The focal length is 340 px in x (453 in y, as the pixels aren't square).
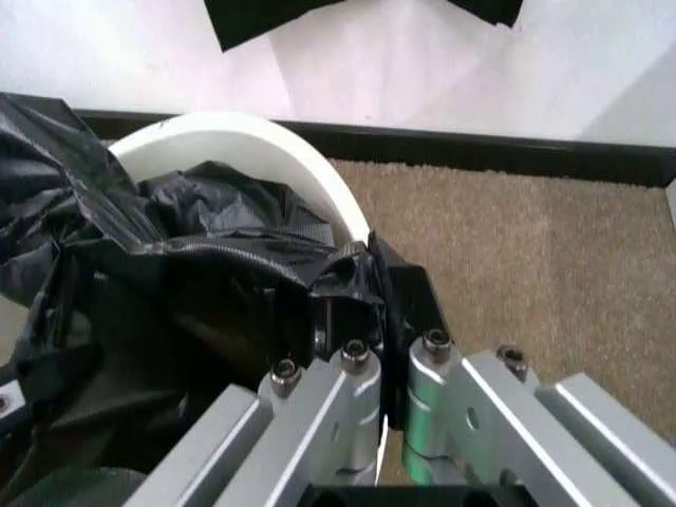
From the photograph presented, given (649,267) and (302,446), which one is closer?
(302,446)

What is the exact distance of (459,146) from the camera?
0.502 metres

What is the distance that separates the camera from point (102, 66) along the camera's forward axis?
1.743ft

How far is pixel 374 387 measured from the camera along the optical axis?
86 mm

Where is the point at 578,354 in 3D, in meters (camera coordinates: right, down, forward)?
(0.304, 0.092, 0.421)

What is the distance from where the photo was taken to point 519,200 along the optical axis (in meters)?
0.503

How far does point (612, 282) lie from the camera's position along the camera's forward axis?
1.463ft

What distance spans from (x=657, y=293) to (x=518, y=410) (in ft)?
1.735

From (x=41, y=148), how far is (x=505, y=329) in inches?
18.62

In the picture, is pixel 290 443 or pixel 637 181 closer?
pixel 290 443

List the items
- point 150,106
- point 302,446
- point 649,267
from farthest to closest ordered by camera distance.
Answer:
point 150,106
point 649,267
point 302,446

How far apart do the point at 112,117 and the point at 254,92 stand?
11.48 inches

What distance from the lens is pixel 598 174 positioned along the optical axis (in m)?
0.487

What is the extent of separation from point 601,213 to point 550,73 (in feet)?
0.607

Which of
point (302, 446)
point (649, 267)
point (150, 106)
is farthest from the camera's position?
point (150, 106)

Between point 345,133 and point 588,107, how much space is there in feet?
1.046

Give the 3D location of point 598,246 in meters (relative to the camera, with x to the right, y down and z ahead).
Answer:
(0.363, -0.009, 0.465)

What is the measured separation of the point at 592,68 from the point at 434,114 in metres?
0.181

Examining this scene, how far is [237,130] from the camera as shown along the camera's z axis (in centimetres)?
24.2

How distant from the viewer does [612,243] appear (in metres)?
0.464

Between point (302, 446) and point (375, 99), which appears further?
point (375, 99)

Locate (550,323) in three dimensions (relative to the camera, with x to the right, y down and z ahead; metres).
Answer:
(0.280, 0.066, 0.438)

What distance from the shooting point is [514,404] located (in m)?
0.068
